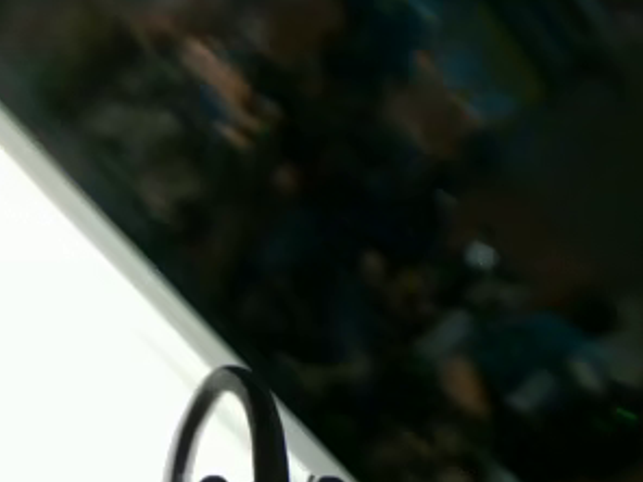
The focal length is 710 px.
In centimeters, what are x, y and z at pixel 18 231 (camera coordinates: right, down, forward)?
(-23.7, -0.8, 53.5)

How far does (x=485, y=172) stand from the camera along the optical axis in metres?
2.660

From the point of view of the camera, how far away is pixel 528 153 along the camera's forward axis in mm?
2655

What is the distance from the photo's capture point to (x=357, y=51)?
253.9 centimetres

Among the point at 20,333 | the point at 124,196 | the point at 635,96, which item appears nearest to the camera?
the point at 20,333

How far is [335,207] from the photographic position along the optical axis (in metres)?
2.558

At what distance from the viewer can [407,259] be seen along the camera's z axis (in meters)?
2.579

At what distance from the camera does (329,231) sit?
2.553 meters

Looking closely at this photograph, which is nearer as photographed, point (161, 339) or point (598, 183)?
point (161, 339)

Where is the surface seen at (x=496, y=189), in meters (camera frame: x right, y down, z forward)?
(0.641, -0.187, 2.673)

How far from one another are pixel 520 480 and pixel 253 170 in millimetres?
1527

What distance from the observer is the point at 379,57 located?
2.549 m

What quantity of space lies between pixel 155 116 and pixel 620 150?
5.538 feet

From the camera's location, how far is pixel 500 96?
2605 millimetres

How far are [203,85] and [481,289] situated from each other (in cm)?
124.6

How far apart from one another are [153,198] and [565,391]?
165.7cm

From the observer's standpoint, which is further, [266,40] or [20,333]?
[266,40]

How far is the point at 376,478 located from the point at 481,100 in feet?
4.781

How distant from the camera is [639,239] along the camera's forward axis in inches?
108.25

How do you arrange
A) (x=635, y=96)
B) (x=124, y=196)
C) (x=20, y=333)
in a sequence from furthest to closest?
(x=635, y=96), (x=124, y=196), (x=20, y=333)

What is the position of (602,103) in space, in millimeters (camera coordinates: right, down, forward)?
(1009, -496, 2635)

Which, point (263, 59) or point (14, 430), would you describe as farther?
point (263, 59)

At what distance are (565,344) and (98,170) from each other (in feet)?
5.882
